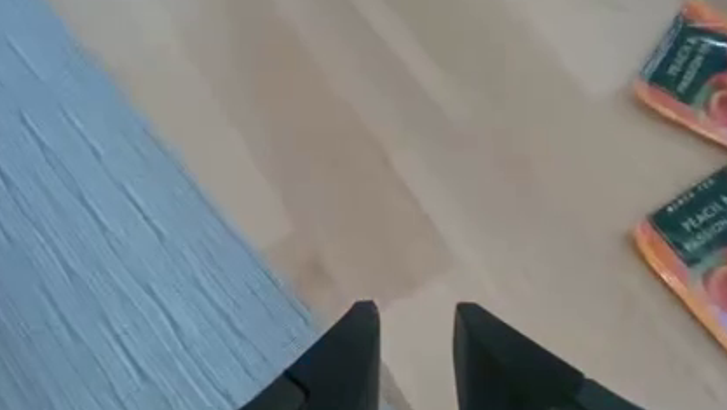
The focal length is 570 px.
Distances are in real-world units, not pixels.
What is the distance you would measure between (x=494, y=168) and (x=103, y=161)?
0.173m

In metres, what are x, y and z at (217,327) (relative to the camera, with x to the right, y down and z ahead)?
(-0.058, 0.048, 0.219)

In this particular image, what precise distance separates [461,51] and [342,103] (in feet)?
0.203

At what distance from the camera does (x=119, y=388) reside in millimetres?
211

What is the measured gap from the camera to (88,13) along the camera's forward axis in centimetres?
29.3

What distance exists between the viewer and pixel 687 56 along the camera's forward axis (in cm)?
25.4

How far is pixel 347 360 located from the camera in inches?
3.06

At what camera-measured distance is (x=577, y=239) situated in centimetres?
22.6

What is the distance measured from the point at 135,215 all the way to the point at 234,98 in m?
0.070

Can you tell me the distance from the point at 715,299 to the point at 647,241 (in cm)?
3.2

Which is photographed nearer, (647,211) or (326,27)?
(647,211)

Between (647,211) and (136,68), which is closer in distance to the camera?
(647,211)

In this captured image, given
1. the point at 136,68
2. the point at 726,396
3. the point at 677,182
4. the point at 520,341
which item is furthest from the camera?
the point at 136,68

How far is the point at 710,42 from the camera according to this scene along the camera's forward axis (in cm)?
25.6

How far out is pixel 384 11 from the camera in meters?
0.283

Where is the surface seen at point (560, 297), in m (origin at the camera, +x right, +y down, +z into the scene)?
(0.076, 0.036, 0.216)

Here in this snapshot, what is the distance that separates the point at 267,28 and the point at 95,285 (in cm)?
14.4

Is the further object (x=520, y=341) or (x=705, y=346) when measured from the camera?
(x=705, y=346)

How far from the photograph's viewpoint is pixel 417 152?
24.8 centimetres

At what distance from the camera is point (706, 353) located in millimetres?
202

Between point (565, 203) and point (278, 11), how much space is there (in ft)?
0.547

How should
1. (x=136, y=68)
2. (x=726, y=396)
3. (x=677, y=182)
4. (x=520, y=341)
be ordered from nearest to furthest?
(x=520, y=341)
(x=726, y=396)
(x=677, y=182)
(x=136, y=68)

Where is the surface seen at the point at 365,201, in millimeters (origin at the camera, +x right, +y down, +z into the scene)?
(1, -1, 239)
